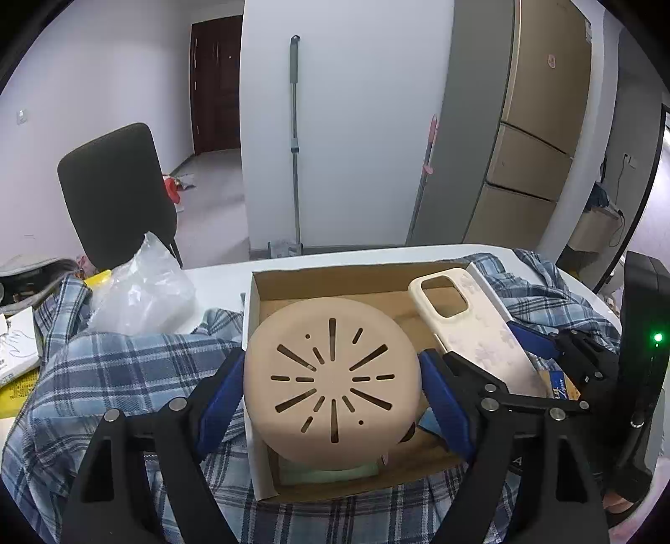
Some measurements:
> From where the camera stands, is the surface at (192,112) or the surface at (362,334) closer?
surface at (362,334)
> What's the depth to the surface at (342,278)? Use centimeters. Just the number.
24.5
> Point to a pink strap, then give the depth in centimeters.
Not in view.
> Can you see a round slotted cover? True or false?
True.
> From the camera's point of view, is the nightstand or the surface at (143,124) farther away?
Not found.
